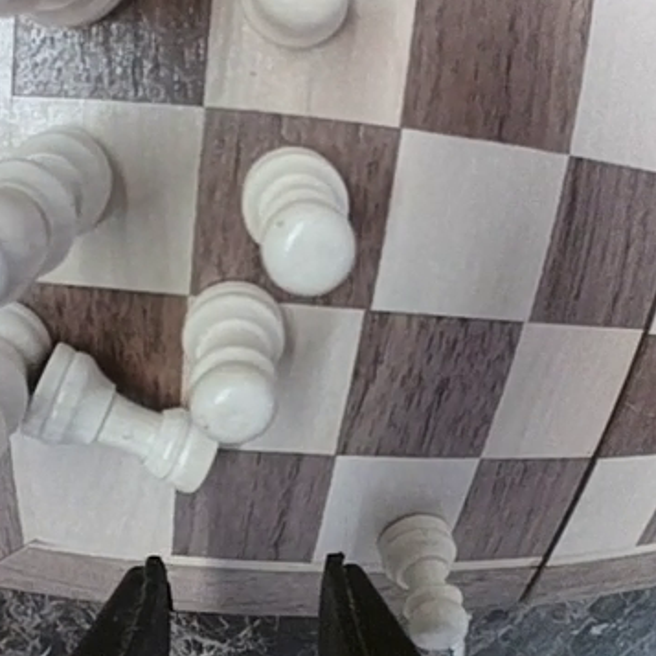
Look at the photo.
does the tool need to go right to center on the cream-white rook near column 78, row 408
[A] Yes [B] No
B
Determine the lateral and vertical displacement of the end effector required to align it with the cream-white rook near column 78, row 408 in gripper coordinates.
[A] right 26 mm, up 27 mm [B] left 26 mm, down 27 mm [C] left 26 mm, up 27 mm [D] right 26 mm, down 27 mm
C
